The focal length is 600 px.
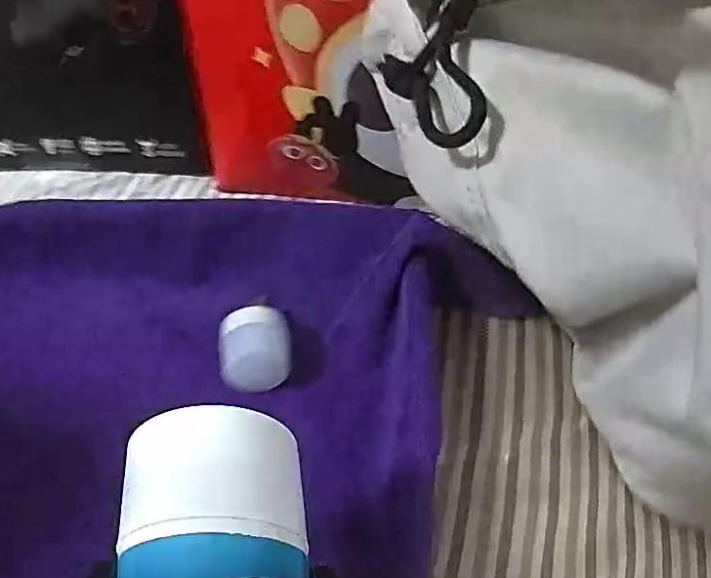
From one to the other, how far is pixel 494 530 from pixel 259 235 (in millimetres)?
138

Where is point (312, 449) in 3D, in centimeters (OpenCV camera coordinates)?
(-1.4, 5.2, 19.2)

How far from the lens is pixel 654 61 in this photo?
13.4 cm

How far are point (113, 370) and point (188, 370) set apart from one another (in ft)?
0.097

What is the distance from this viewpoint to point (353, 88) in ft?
0.794

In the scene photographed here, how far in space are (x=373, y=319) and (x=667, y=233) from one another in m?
0.108

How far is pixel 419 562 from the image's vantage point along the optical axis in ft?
0.451

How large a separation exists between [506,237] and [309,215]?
9.0 centimetres

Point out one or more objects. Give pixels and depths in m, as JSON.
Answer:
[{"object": "small white cap", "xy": [253, 348], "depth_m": 0.197}]

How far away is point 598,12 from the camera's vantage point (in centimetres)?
13.3

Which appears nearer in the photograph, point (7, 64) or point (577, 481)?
point (577, 481)

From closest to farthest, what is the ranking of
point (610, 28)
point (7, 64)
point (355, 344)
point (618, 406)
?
1. point (610, 28)
2. point (618, 406)
3. point (355, 344)
4. point (7, 64)

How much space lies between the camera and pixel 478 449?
0.667 ft

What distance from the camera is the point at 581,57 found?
149 millimetres

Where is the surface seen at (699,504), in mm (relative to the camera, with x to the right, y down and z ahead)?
(118, 60, 166)

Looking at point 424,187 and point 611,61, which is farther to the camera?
point 424,187

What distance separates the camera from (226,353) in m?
0.202

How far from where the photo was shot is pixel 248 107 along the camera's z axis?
0.865 feet
